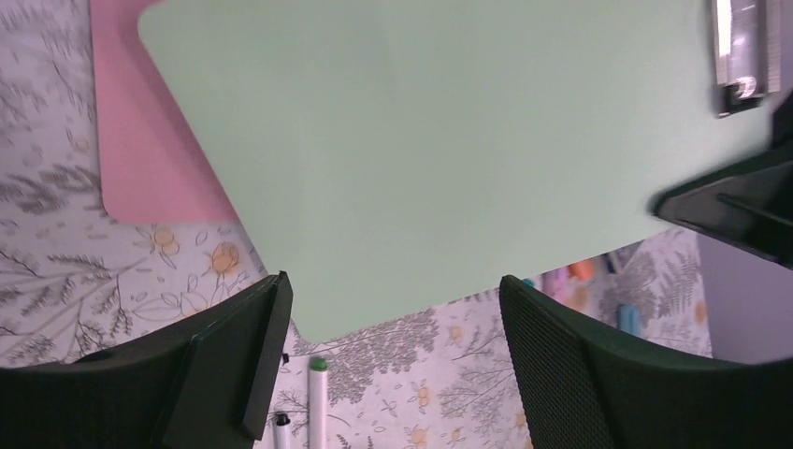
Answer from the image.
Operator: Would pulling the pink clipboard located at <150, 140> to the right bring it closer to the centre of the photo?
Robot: yes
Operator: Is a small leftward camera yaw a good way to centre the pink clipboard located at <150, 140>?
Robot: yes
